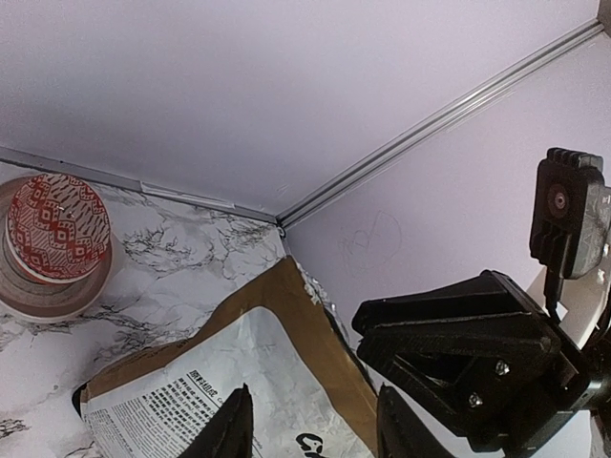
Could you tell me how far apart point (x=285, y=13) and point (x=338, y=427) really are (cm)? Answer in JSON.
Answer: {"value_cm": 41.7}
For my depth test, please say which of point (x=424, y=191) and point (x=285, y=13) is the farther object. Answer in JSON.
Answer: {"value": "point (x=424, y=191)"}
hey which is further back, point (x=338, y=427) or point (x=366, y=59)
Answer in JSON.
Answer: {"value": "point (x=366, y=59)"}
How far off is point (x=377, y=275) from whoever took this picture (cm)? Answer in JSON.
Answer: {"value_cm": 68.9}
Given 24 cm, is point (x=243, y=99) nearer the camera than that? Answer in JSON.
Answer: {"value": false}
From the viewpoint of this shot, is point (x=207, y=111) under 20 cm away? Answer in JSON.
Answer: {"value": false}
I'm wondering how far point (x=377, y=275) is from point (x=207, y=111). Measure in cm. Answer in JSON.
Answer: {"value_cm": 47.6}
